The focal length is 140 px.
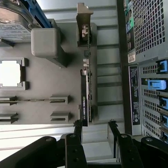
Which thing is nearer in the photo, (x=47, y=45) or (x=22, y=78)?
(x=47, y=45)

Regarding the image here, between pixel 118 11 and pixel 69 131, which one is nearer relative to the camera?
pixel 118 11

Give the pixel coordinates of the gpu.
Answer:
(85, 105)

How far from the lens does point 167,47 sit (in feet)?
0.47

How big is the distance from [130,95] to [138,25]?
13.3 centimetres

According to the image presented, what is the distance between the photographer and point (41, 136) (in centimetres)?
29.8

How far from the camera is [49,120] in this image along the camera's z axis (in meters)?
0.29

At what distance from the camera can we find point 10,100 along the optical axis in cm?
26.7

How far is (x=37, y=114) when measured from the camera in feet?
0.95

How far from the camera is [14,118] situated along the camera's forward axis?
0.28 metres

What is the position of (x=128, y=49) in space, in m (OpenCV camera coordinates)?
(0.087, -0.067, 0.265)

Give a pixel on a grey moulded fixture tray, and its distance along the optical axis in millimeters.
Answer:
[42, 101], 289 millimeters

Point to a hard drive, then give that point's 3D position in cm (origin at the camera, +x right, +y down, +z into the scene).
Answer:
[0,17], at (-10.0, -8.0, 16.8)

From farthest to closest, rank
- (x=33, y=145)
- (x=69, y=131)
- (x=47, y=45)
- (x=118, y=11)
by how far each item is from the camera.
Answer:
(x=69, y=131)
(x=118, y=11)
(x=47, y=45)
(x=33, y=145)

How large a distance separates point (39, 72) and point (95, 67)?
4.63 inches

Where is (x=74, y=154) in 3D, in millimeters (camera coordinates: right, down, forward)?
(-5, 41, 80)

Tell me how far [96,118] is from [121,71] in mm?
112

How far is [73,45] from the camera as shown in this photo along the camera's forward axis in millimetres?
285

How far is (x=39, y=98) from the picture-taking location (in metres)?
0.29

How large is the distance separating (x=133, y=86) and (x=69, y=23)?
0.18 metres
